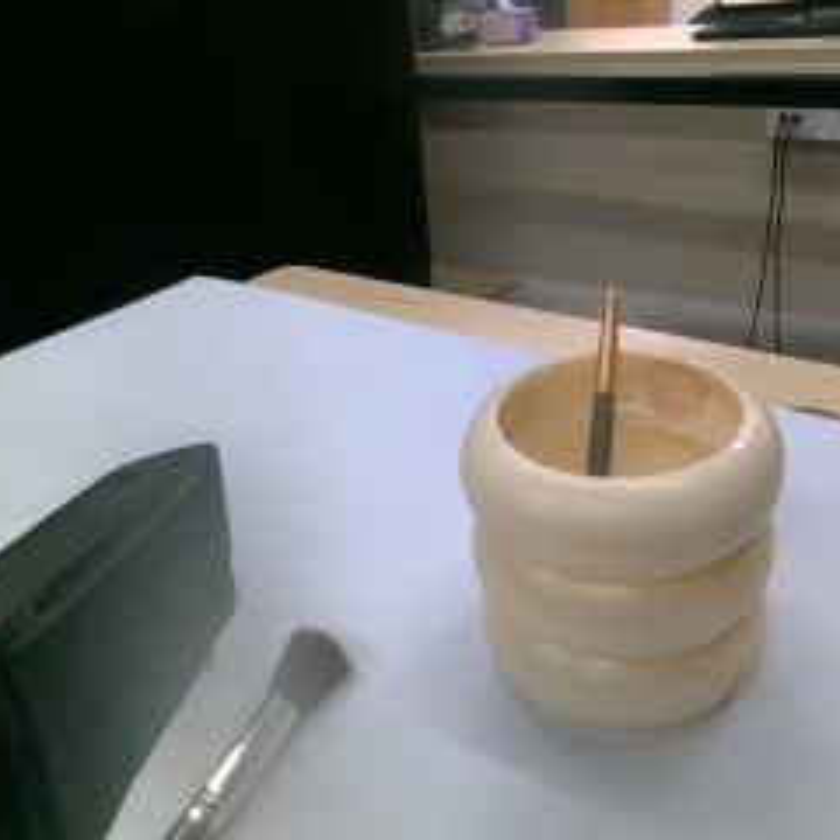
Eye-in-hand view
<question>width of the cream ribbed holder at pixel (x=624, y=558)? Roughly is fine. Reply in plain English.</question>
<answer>The breadth of the cream ribbed holder at pixel (x=624, y=558) is about 10 cm.</answer>
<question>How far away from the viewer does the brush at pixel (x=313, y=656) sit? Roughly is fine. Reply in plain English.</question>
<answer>The range from the camera to the brush at pixel (x=313, y=656) is 27 cm.</answer>
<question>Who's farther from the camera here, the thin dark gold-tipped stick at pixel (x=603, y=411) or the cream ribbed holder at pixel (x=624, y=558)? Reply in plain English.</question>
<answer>Measured from the camera, the farther of the thin dark gold-tipped stick at pixel (x=603, y=411) and the cream ribbed holder at pixel (x=624, y=558) is the thin dark gold-tipped stick.</answer>
